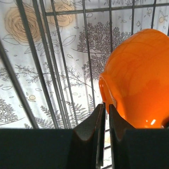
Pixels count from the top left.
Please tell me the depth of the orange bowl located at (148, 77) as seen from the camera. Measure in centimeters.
Roughly 11.1 centimeters from the viewpoint.
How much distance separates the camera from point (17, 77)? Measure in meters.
I'd say 0.202 meters.
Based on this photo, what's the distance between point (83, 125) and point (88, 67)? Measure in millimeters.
Around 140 millimeters.
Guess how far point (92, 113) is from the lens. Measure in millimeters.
It's 114 millimeters away.
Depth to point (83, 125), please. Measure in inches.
3.5 inches.
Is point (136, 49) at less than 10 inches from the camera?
yes
